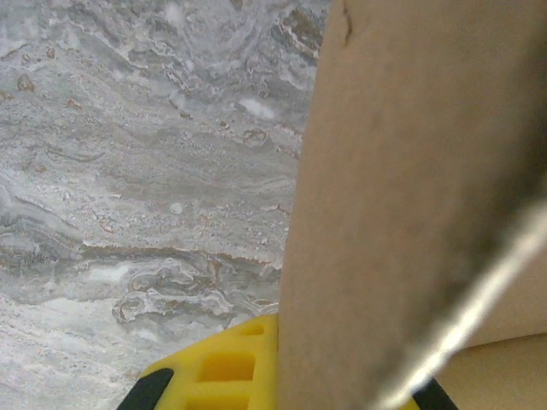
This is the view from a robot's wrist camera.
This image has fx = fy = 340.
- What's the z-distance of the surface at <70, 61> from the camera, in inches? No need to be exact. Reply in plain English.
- Approximately 11 inches.
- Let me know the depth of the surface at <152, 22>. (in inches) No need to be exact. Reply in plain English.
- Looks like 12 inches.
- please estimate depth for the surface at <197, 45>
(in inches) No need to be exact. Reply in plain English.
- Somewhere near 12 inches.
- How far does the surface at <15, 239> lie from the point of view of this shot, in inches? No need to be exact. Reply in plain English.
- The camera is 11 inches from the surface at <15, 239>.
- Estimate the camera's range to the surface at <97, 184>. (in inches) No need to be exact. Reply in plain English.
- Looks like 11 inches.
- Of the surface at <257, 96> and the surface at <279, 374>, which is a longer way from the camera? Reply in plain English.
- My answer is the surface at <257, 96>.
